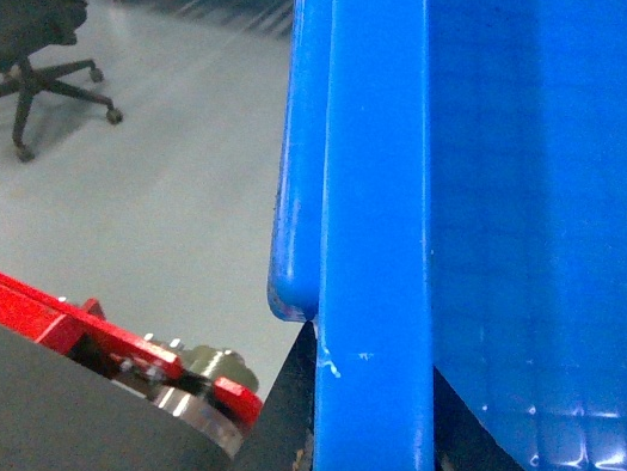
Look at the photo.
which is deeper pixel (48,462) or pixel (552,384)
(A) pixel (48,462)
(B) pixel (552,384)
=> A
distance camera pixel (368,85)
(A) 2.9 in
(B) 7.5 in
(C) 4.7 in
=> A
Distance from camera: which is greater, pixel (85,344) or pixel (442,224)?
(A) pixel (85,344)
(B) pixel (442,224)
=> A
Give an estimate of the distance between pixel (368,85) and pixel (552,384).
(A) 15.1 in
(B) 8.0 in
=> B
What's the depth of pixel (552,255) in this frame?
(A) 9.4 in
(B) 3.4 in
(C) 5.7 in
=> A
